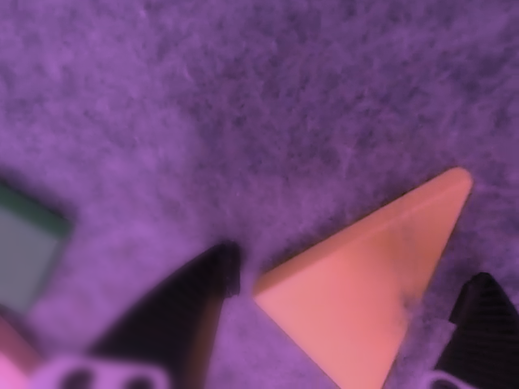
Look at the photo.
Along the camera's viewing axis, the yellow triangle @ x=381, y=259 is 112 mm out.
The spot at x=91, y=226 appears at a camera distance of 120 mm.
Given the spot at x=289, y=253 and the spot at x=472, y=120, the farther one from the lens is the spot at x=289, y=253.
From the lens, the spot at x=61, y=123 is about 106 mm away.
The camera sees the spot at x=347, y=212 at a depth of 110 mm.
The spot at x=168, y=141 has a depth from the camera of 105 mm.
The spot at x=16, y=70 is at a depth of 100 mm.
